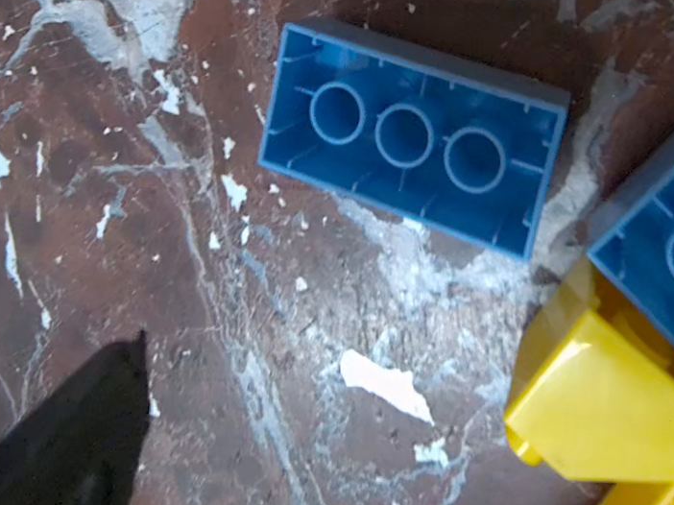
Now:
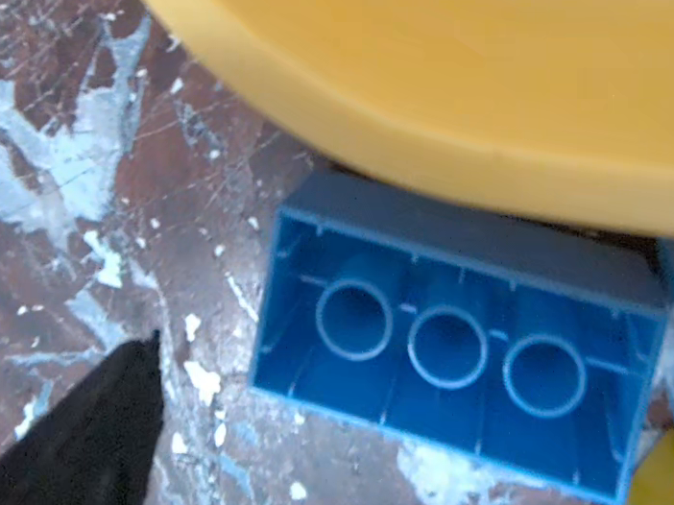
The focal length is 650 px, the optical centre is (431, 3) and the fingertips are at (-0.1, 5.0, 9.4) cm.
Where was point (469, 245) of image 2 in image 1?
[422, 59]
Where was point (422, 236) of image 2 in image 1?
[388, 50]
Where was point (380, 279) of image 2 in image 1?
[357, 82]
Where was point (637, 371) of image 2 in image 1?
[544, 158]
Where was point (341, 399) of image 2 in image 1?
[325, 174]
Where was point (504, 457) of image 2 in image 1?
[441, 220]
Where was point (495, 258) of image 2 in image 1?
[440, 67]
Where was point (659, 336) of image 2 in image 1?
[563, 135]
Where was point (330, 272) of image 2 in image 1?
[321, 79]
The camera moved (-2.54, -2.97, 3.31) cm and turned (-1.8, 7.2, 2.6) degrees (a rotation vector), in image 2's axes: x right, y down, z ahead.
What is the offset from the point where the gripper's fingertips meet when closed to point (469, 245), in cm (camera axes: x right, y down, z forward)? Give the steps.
Same point in image 1: (422, 59)
Lens distortion: small
Without the rotation = (422, 59) rotated by (1.8, -7.2, -2.6) degrees = (342, 41)
Disparity in y = 41 − 245 = -204 px
Pixels from centre = 41 − 3 = 38 px
Depth = (focal length × move down − pixels from centre × move ahead) / disparity = (650 × (-2.97) − 38 × 3.31) / (-204) = (-1930.5 − 125.78) / (-204) = -2056.28 / (-204) = 10.1 cm
Right of the camera ≈ 0.6 cm
Down from the camera ≈ 3.5 cm
Offset = (right, down, depth) − fingertips = (0.6, 3.5, 10.1) − (-0.1, 5.0, 9.4) = (0.7, -1.5, 0.7) cm
Between the fingers? maybe
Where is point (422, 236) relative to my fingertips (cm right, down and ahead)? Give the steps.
Same point in image 1: (388, 50)
Lens distortion: small
Without the rotation = (388, 50) rotated by (1.8, -7.2, -2.6) degrees = (307, 34)
Disparity in y = 34 − 236 = -202 px
Pixels from centre = 34 − 3 = 31 px
Depth = (focal length × move down − pixels from centre × move ahead) / disparity = (650 × (-2.97) − 31 × 3.31) / (-202) = (-1930.5 − 102.61) / (-202) = -2033.11 / (-202) = 10.1 cm
Right of the camera ≈ -0.1 cm
Down from the camera ≈ 3.4 cm
Offset = (right, down, depth) − fingertips = (-0.1, 3.4, 10.1) − (-0.1, 5.0, 9.4) = (0.0, -1.6, 0.7) cm
Between the fingers? maybe
